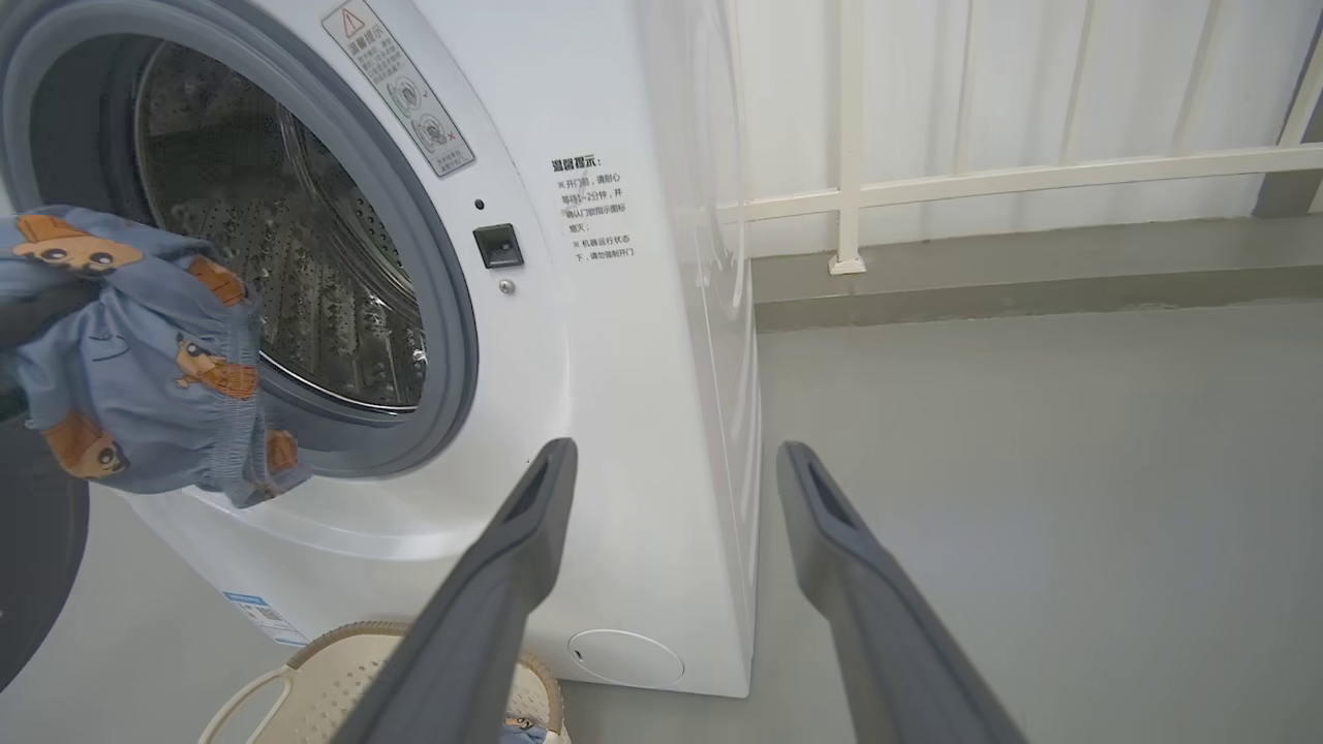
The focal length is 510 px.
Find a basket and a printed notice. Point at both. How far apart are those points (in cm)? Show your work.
Basket: at (328, 673), depth ≈ 45.8 cm
Printed notice: at (590, 182), depth ≈ 21.2 cm
Difference in the image plane ≈ 45.4 cm
Depth difference = 45.8 - 21.2 = 24.6 cm
Straight-line distance = √(difference in the image plane² + depth difference²) = √(45.4² + 24.6²) = 51.6 cm
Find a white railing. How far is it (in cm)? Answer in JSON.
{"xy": [792, 205], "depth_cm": 94.4}
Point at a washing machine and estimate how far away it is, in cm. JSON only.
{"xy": [452, 163], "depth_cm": 23.7}
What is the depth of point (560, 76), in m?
0.191
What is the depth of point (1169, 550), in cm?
50.6
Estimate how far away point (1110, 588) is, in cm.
48.7
